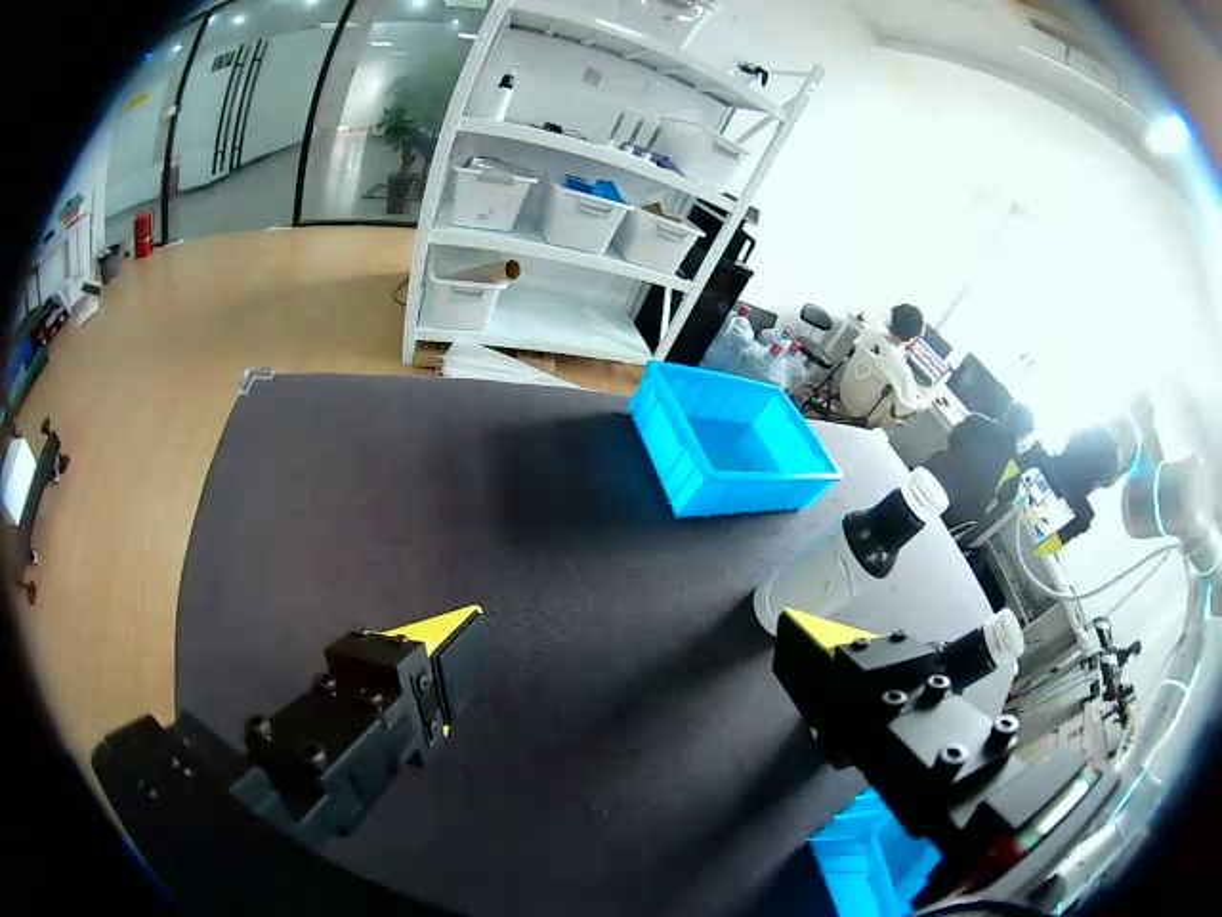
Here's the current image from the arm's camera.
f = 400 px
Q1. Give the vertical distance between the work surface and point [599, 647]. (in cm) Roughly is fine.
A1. Its height is 0 cm.

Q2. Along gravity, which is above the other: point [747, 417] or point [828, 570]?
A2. Point [828, 570] is higher.

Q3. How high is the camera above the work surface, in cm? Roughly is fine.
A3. The camera is at 28 cm.

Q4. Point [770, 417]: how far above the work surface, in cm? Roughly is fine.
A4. It's 4 cm up.

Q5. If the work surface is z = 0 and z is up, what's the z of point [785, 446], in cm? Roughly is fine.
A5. It's 4 cm up.

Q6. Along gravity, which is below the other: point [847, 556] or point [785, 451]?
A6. It's point [785, 451].

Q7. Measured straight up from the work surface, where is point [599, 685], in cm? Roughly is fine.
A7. Its height is 0 cm.

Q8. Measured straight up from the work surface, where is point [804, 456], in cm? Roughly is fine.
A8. Its height is 5 cm.

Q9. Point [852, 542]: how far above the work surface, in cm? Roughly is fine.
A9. It's 13 cm up.

